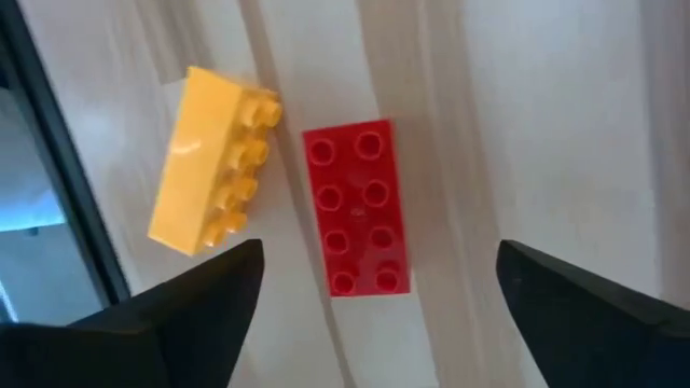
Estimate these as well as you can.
Give the sideways direction in the photo in which the tipped yellow brick at pixel 205,162 must be moved to align with the gripper.
right
Hey, how would you shift the red brick at pixel 356,208 so it ends up where the tipped yellow brick at pixel 205,162 is? Use the camera's left/right, up/down and forward/back. (Unit: millimetres) Count right and up and forward as positive.
(-49, 15, -6)
